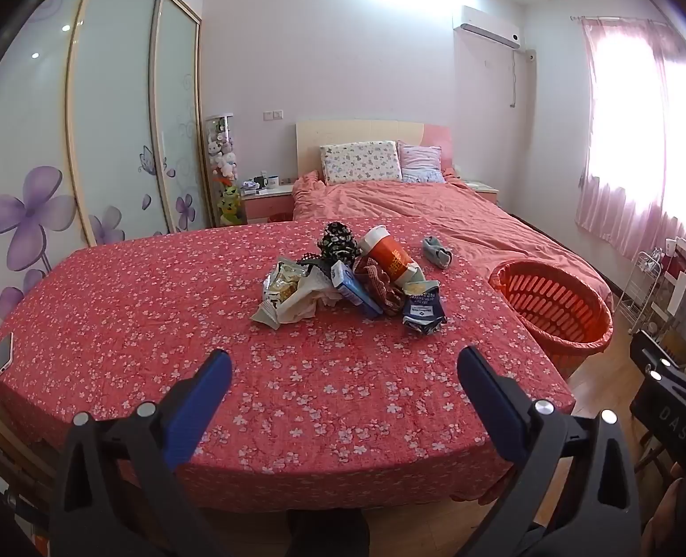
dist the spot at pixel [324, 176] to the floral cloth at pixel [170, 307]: 1904 mm.
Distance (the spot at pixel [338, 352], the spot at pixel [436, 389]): 115 mm.
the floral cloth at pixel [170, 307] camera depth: 358 mm.
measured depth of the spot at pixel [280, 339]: 313 mm.
